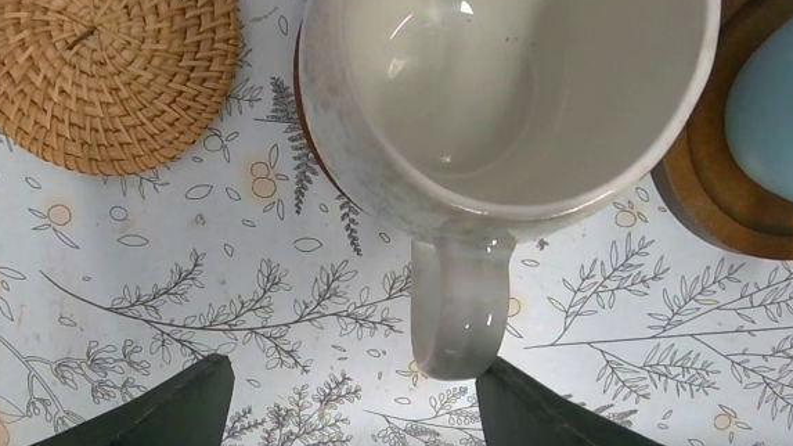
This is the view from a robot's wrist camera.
Is the gripper to the left of the white cup located at (515,86) in the image? (Y/N)
Y
What is the forward (approach-axis) distance from the jaw tips to the empty woven coaster located at (90,58) (mm)? A rough figure will do.
102
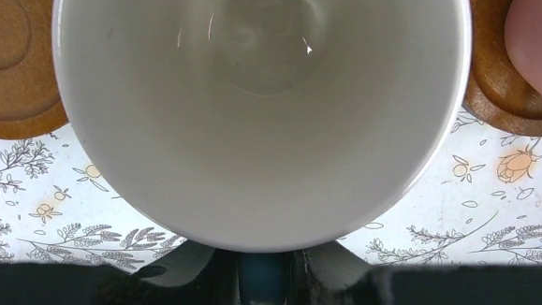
Is the gripper to the left of the pink mug located at (536,21) in the image? (Y/N)
Y
What is the forward (approach-axis) distance from the jaw tips to the pink mug located at (536,21) (mm)? A rough figure will do.
52
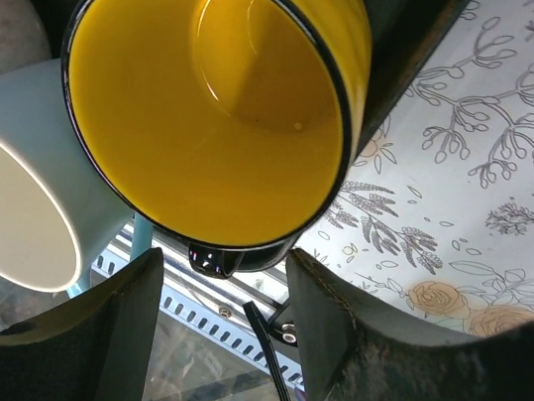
What is the forward (approach-axis) distance from the jaw tips to the yellow cup located at (213,100) (mm)? A rough figure will do.
74
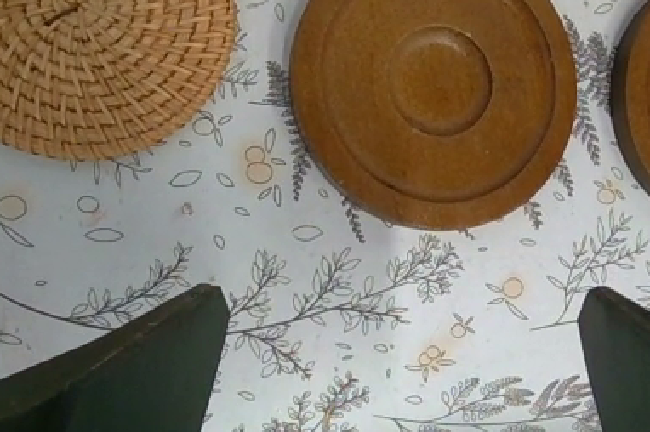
What is the forward (approach-axis) distance from the jaw tips to the tan woven coaster located at (62,2) (mm)? A rough figure will do.
103
